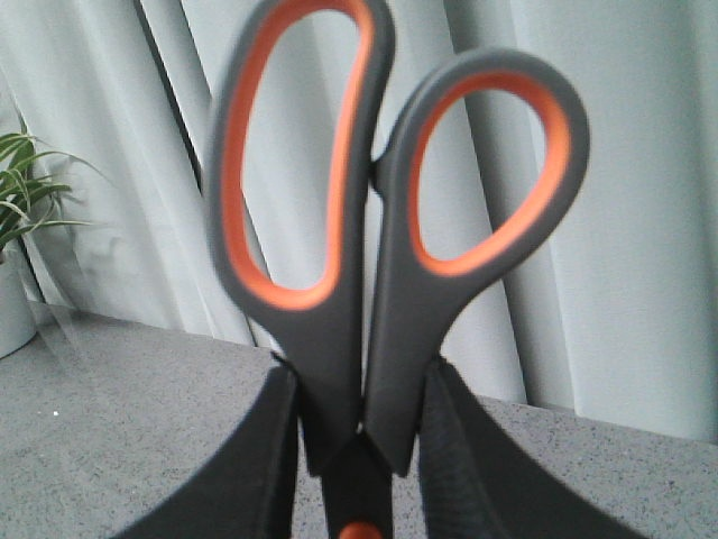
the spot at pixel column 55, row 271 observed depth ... 93.5 centimeters.
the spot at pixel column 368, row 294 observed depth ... 12.0 centimeters.
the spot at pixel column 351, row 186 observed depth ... 10.3 centimeters.
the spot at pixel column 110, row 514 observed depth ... 44.8 centimeters.
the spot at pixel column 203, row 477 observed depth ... 7.5 centimeters.
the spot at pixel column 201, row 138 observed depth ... 56.6 centimeters.
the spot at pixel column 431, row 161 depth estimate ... 42.0 centimeters.
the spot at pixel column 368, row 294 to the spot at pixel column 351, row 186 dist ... 2.8 centimeters.
